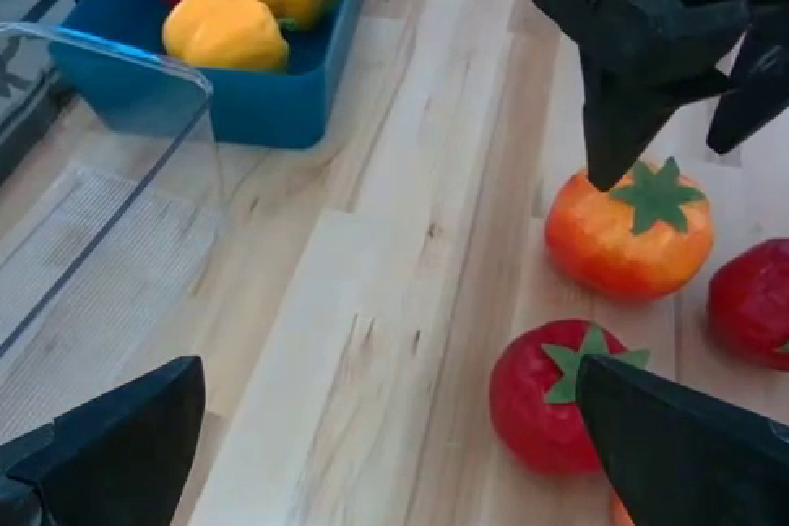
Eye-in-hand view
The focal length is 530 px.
- If rows were numbered upward starting from the bottom edge, which of the orange tomato at [627, 234] or the yellow pepper at [219, 28] would be in a lower-numbered row?
- The orange tomato
- To switch this shot from landscape to portrait, suppose you rotate it a quarter turn to the left, counterclockwise. Would the orange tomato at [627, 234] then sit above or below the yellow pepper at [219, 28]?
- Above
- In Hebrew reading order, which of the red tomato at [783, 288] or the yellow pepper at [219, 28] would be read first?
- The red tomato
- From which side of the photo should a sideways-moving cover start so that the red tomato at [783, 288] stays visible longer than the orange tomato at [627, 234], left or right?
- Left
